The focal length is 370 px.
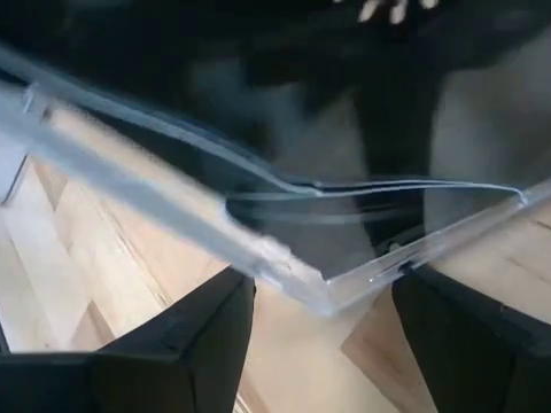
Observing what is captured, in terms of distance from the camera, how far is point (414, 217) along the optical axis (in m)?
0.094

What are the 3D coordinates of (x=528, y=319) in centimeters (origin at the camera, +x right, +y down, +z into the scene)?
(4.6, 2.0, 6.4)

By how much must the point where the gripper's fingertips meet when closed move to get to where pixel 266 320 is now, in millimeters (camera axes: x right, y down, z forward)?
(-19, 18, 10)

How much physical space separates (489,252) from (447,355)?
0.026 metres

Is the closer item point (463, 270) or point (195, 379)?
point (195, 379)

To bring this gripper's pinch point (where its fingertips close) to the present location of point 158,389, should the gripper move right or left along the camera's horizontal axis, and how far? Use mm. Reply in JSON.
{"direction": "left", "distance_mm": 31}

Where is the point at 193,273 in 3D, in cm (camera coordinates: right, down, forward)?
(-2.9, 2.4, 13.6)

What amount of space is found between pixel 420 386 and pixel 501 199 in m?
0.050

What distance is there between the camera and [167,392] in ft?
0.160

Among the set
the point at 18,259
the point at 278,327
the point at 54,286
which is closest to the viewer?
the point at 278,327

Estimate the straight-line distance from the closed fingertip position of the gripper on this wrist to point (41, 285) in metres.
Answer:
0.169

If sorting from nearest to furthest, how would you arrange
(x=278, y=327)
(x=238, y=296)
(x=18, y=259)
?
(x=238, y=296) → (x=278, y=327) → (x=18, y=259)

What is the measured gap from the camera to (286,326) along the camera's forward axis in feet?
0.374

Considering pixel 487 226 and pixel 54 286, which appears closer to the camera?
pixel 487 226

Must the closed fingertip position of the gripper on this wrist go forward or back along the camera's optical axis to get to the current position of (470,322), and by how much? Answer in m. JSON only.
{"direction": "back", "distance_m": 0.040}

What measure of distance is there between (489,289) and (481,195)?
0.022 meters

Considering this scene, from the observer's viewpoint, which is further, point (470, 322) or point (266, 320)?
point (266, 320)

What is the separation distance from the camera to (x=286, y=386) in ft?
0.365

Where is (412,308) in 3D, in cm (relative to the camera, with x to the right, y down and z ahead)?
(3.5, 2.6, 9.2)

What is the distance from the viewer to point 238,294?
0.082 metres

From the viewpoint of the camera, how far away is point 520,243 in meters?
0.081

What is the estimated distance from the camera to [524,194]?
0.081m

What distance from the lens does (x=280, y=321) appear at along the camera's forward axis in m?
0.115

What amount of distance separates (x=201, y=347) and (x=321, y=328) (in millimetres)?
54

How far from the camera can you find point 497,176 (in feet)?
0.275

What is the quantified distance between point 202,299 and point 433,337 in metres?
0.053
